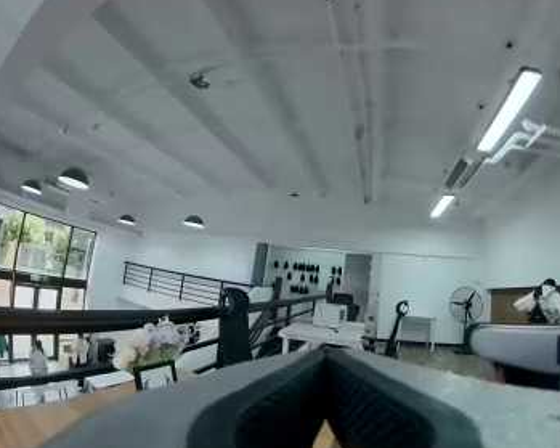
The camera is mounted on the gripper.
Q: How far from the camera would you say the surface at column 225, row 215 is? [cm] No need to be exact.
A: approx. 673 cm
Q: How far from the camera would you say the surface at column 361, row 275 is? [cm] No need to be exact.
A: approx. 580 cm
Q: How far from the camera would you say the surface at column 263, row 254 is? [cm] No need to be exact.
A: approx. 638 cm
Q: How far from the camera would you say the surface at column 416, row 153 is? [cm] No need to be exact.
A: approx. 359 cm
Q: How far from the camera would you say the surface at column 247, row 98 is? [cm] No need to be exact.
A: approx. 335 cm
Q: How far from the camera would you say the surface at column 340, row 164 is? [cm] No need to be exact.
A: approx. 458 cm
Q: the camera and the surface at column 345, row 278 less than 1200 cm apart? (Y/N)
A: Y
